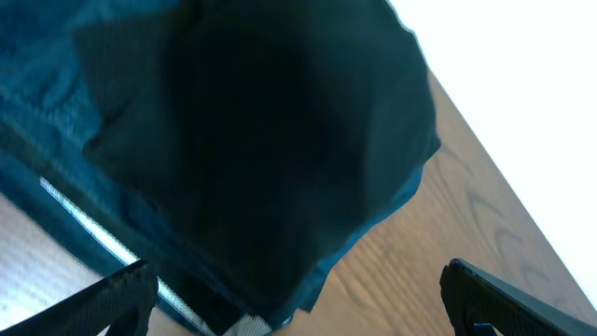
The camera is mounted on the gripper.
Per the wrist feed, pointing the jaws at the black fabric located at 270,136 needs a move up.
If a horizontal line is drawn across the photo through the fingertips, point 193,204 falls above it.
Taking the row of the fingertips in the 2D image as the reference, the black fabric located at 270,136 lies above it.
